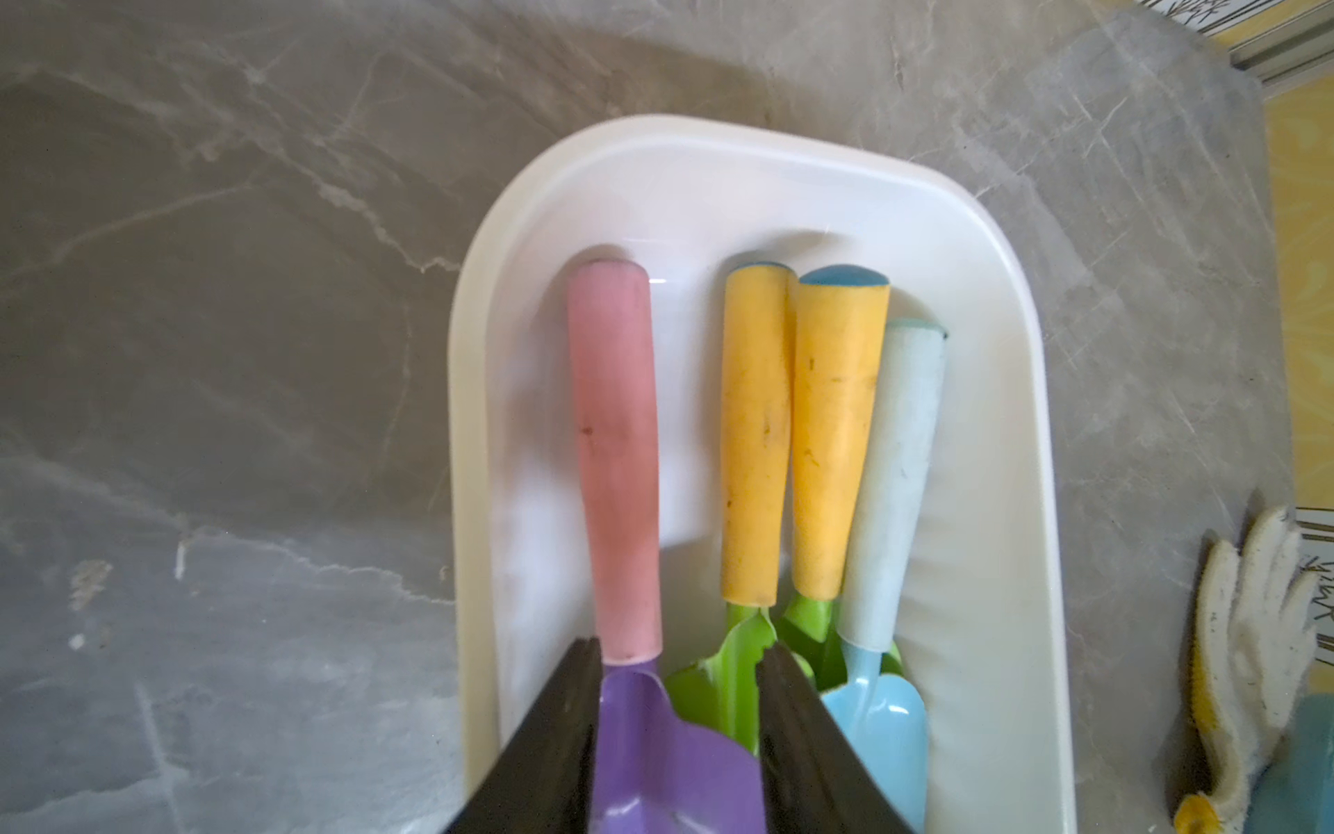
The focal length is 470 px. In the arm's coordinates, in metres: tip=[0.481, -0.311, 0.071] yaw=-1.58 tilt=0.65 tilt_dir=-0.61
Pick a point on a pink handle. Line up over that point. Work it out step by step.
Pink handle: pixel (608, 285)
Going straight down, the gripper lands at: (627, 620)
Error right in the picture ≈ -0.003 m
Error up in the picture ≈ 0.084 m
Picture right, in the arm's axes = (cos(yaw), sin(yaw)) = (cos(-1.58), sin(-1.58)) = (-0.009, -1.000)
Picture up, in the arm's axes = (-sin(yaw), cos(yaw)) = (1.000, -0.009)
Move = error right · picture right + error up · picture up = -0.003 · (-0.009, -1.000) + 0.084 · (1.000, -0.009) = (0.084, 0.002) m
Goal = tip + move = (0.481, -0.311) + (0.084, 0.002) = (0.565, -0.309) m
Length of the move = √(0.084² + 0.002²) = 0.084 m
Lined up already (within 0.02 m)? 0.084 ≥ 0.02, so no
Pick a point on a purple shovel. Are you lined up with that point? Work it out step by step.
Purple shovel: pixel (674, 774)
Going straight down, the gripper lands at: (627, 620)
Error right in the picture ≈ 0.010 m
Error up in the picture ≈ -0.034 m
Picture right, in the arm's axes = (cos(yaw), sin(yaw)) = (cos(-1.58), sin(-1.58)) = (-0.009, -1.000)
Picture up, in the arm's axes = (-sin(yaw), cos(yaw)) = (1.000, -0.009)
Move = error right · picture right + error up · picture up = 0.010 · (-0.009, -1.000) + (-0.034) · (1.000, -0.009) = (-0.034, -0.010) m
Goal = tip + move = (0.481, -0.311) + (-0.034, -0.010) = (0.447, -0.321) m
Length of the move = √((-0.034)² + (-0.010)²) = 0.035 m
Lined up (within 0.02 m)? 0.035 ≥ 0.02, so no
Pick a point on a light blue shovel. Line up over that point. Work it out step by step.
Light blue shovel: pixel (877, 707)
Going straight down, the gripper lands at: (627, 620)
Error right in the picture ≈ 0.094 m
Error up in the picture ≈ -0.045 m
Picture right, in the arm's axes = (cos(yaw), sin(yaw)) = (cos(-1.58), sin(-1.58)) = (-0.009, -1.000)
Picture up, in the arm's axes = (-sin(yaw), cos(yaw)) = (1.000, -0.009)
Move = error right · picture right + error up · picture up = 0.094 · (-0.009, -1.000) + (-0.045) · (1.000, -0.009) = (-0.046, -0.094) m
Goal = tip + move = (0.481, -0.311) + (-0.046, -0.094) = (0.435, -0.405) m
Length of the move = √((-0.046)² + (-0.094)²) = 0.105 m
Lined up already (within 0.02 m)? 0.105 ≥ 0.02, so no
